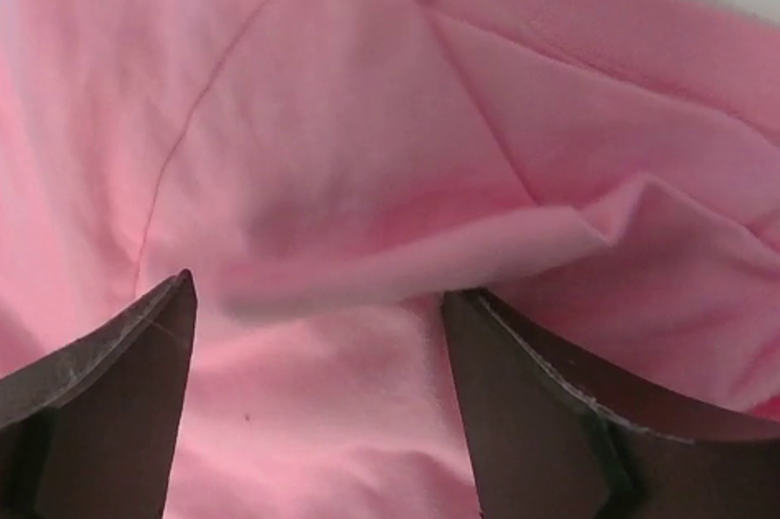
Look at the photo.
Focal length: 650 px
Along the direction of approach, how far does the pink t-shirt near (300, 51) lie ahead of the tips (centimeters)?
3.9 centimeters
